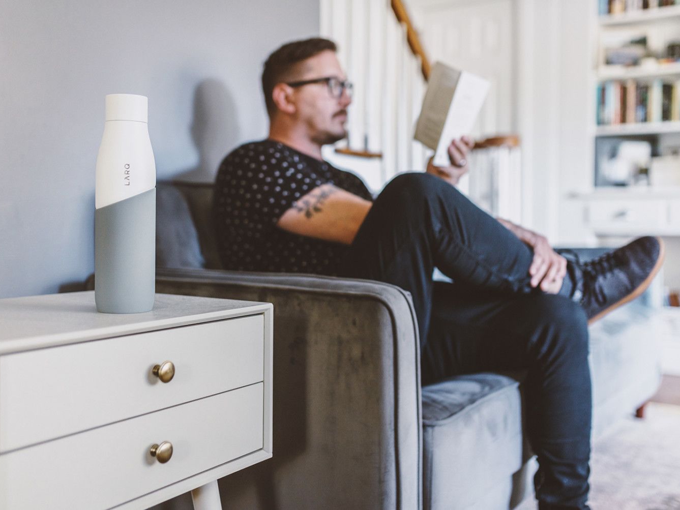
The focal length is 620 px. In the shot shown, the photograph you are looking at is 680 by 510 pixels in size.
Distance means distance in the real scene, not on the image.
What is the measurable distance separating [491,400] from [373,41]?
2358 millimetres

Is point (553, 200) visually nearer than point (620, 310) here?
No

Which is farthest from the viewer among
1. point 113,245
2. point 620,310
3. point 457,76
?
point 620,310

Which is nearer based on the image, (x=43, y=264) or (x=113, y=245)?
(x=113, y=245)

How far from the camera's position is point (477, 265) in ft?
3.72

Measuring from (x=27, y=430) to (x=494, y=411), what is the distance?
697 mm

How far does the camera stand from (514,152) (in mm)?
2984

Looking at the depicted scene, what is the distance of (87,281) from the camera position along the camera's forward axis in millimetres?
1170

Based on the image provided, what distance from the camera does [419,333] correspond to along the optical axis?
1047 mm

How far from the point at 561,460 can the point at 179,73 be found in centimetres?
114

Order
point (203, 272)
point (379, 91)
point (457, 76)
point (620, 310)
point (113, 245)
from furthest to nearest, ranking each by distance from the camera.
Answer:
1. point (379, 91)
2. point (620, 310)
3. point (457, 76)
4. point (203, 272)
5. point (113, 245)

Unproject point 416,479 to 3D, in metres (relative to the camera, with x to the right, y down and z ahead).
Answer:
(0.11, 0.31, 0.85)

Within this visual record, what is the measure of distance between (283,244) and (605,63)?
8.12 ft

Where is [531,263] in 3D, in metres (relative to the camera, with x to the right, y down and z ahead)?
(0.37, 0.02, 1.20)

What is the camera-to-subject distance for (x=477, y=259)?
1127mm

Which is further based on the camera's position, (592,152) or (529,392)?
(592,152)

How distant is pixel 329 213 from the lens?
4.10ft

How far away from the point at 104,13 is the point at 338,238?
2.14ft

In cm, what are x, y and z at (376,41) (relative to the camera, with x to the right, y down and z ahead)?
(18, -105, 303)

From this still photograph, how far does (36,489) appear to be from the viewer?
60 cm

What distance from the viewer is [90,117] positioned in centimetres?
122

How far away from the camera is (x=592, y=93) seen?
10.1ft

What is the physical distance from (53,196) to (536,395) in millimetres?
957
